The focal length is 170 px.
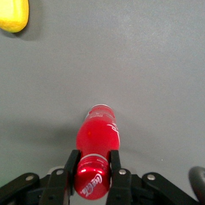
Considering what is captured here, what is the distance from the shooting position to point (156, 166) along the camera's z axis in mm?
313

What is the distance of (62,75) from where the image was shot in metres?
0.284

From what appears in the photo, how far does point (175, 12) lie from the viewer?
0.269 meters

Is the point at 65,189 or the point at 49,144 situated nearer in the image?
the point at 65,189

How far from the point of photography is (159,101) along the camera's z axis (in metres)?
0.292

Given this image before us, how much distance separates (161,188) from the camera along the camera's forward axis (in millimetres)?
91

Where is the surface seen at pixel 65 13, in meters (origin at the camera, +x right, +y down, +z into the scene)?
(-0.061, -0.147, 0.268)

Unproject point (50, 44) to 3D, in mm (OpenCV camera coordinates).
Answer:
(-88, -98, 276)

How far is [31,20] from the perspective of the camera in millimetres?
270

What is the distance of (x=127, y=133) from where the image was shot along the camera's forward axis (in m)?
0.302

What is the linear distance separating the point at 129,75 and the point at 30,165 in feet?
0.814

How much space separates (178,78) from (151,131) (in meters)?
0.106

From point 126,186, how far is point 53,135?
0.774ft

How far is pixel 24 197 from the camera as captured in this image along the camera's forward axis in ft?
0.315

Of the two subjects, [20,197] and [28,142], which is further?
[28,142]

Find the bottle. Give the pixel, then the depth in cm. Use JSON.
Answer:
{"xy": [97, 132], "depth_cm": 16.3}

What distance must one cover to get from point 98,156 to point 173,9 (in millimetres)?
270
